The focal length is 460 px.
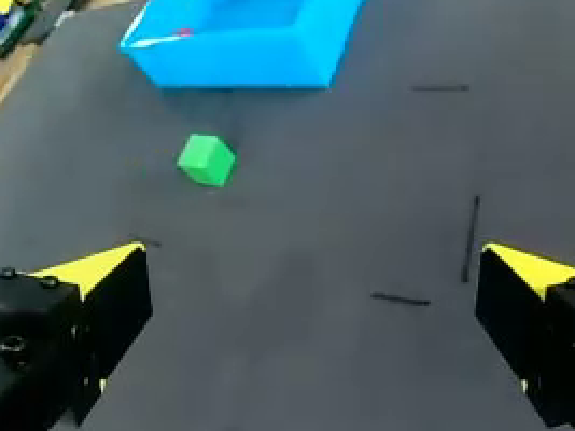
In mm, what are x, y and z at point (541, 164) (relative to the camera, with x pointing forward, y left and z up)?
(260, -162, 25)

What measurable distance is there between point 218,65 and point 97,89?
246 millimetres

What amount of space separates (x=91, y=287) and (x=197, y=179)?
29.9cm

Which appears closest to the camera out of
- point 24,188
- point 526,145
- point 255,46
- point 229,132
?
point 526,145

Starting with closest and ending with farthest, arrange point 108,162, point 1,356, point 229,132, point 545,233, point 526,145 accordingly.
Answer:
point 1,356 → point 545,233 → point 526,145 → point 229,132 → point 108,162

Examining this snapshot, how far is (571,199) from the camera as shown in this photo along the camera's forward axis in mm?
241

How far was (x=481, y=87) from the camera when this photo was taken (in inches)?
12.04

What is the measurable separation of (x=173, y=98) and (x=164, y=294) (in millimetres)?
222

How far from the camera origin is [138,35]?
43.7 cm

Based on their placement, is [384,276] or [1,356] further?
[384,276]

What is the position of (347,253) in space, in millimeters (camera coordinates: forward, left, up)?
(300, -39, -25)

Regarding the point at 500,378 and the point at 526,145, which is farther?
the point at 526,145

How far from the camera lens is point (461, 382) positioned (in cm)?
23.0

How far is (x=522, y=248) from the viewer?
0.246 m

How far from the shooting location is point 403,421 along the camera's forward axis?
9.23 inches

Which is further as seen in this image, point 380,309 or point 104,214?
point 104,214

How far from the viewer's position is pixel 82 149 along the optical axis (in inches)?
19.63

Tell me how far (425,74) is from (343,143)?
0.282 ft

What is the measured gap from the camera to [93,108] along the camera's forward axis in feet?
1.750

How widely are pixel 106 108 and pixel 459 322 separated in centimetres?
45.9

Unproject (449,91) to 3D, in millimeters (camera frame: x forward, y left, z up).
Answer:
(319, -122, 90)

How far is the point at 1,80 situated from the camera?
2.937 metres

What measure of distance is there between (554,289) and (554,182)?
208mm
